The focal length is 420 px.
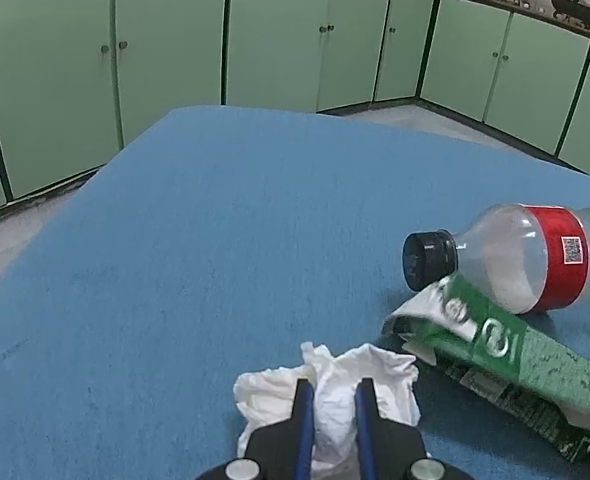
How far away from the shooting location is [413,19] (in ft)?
6.63

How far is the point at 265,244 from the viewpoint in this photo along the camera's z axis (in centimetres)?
24.7

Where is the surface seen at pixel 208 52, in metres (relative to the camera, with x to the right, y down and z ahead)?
(-0.328, -0.702, 1.407)

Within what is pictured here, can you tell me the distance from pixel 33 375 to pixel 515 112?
2.35 meters

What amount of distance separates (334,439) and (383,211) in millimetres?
207

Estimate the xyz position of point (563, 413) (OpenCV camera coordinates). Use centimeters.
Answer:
(11.1, 7.0, 13.4)

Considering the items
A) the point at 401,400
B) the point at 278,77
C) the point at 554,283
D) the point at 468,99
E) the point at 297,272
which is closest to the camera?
the point at 401,400

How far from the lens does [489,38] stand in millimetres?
1899

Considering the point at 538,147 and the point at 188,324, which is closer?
the point at 188,324

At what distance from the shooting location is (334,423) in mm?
106

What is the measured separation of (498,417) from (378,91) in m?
2.23

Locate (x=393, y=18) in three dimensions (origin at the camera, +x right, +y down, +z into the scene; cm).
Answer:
(48.0, -118.4, 191.8)

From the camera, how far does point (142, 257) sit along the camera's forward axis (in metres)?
0.23

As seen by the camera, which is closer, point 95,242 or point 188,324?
point 188,324

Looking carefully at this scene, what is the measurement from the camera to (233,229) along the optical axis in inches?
10.17

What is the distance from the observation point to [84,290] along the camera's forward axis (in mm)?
207

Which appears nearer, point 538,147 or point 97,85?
point 97,85

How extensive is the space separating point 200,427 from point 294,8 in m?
1.72

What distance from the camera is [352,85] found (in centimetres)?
198.5

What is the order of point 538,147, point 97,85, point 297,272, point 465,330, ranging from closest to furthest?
point 465,330 → point 297,272 → point 97,85 → point 538,147

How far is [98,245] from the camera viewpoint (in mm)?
240

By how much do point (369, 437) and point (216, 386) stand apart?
95 mm

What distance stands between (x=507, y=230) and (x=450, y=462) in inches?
4.54
